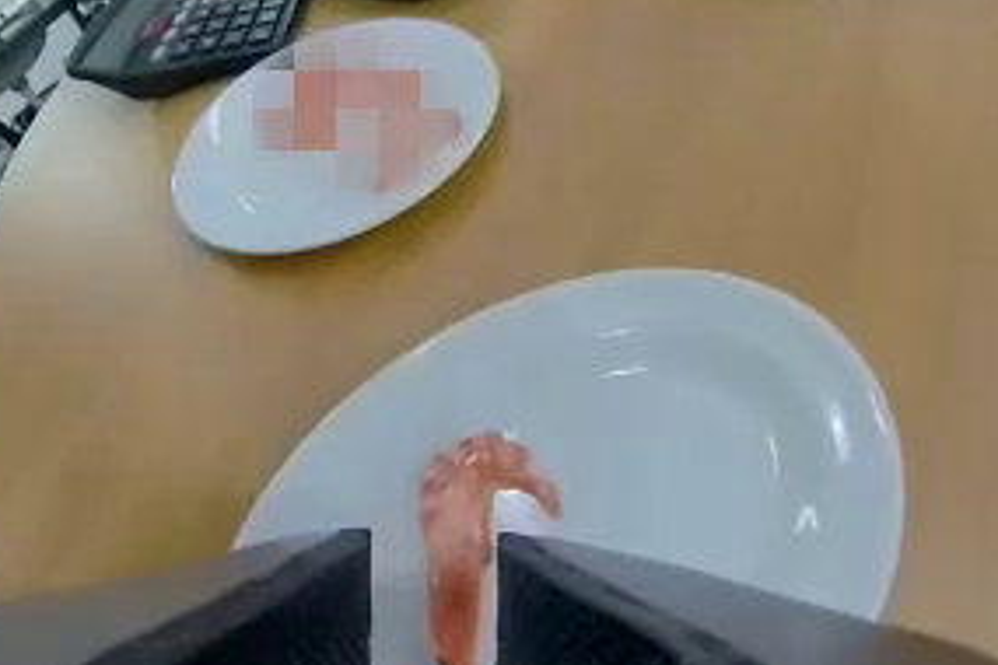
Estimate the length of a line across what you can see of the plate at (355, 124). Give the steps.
True span ≈ 15.1 cm
Edge pixels: (177, 213), (487, 58)
Span in the image = sqrt((487 - 177)^2 + (213 - 58)^2) = 347 px
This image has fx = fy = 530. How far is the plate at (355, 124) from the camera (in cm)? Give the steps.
Distance from the camera = focal length * true span / span in the image = 530 * 15.1 / 347 = 23.1 cm
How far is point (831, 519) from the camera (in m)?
0.098
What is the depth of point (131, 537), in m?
0.145
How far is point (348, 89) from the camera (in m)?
0.241
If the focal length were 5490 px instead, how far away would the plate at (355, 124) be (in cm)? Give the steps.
Distance from the camera = focal length * true span / span in the image = 5490 * 15.1 / 347 = 238.9 cm
